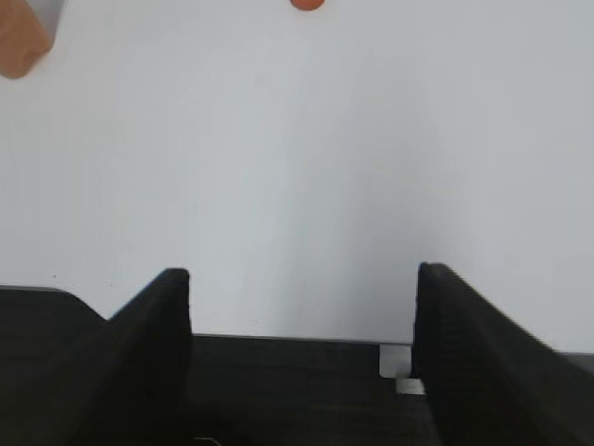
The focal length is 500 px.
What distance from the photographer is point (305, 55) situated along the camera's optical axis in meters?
0.376

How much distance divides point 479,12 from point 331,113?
14.7 centimetres

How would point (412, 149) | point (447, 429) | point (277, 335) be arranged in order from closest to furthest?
point (447, 429) → point (277, 335) → point (412, 149)

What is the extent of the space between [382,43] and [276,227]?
0.548ft

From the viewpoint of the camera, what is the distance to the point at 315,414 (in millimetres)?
1067

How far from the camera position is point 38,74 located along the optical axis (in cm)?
37.3

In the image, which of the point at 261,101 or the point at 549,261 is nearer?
the point at 549,261

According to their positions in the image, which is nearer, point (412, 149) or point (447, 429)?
point (447, 429)

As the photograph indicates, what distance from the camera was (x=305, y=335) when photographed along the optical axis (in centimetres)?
32.0

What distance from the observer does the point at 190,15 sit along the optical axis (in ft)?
1.267

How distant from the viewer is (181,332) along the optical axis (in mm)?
112

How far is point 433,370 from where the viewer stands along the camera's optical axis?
10.9cm

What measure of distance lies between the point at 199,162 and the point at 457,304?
282 millimetres

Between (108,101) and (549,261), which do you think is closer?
(549,261)

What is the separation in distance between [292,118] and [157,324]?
0.283m

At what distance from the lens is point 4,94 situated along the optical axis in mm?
369

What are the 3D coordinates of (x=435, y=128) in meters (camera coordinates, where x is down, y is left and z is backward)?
(-0.069, -0.101, -0.358)

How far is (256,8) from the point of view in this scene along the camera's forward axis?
38.8cm

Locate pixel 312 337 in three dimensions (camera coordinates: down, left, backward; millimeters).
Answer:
(72, -10, -320)

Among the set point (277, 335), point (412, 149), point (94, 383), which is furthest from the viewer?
point (412, 149)

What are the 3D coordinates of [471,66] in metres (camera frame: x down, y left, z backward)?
(-0.118, -0.132, -0.372)

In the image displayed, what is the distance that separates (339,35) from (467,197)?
0.158 m

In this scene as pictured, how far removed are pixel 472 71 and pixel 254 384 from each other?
0.874 meters
